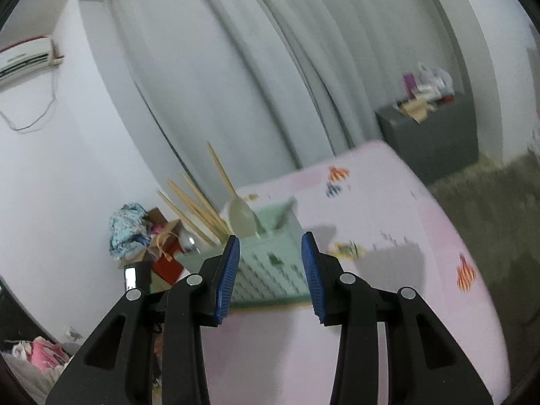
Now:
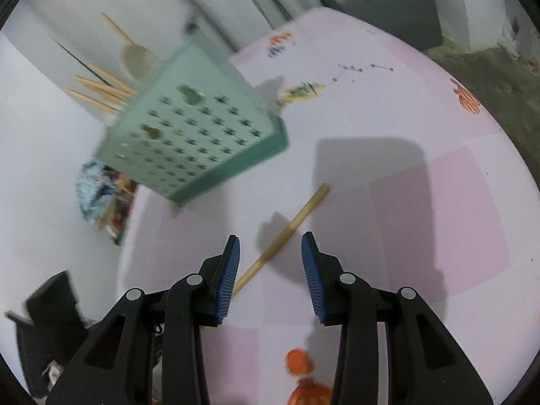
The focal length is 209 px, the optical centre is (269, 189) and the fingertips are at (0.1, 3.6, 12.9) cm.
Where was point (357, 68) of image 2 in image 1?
[393, 239]
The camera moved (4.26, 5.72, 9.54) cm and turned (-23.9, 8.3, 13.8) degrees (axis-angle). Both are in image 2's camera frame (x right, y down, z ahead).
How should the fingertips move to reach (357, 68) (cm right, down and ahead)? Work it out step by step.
In image 1: (393, 239)
Lens distortion: too large to triangulate
Depth by eye: about 20.6 cm
Right of the camera: about 10.7 cm
Down from the camera: about -14.6 cm
Offset = (right, down, depth) - fingertips = (10.7, -14.6, 20.6) - (0.1, 3.6, 12.9) = (10.6, -18.2, 7.7) cm
Would the fingertips close on that exact spot? no
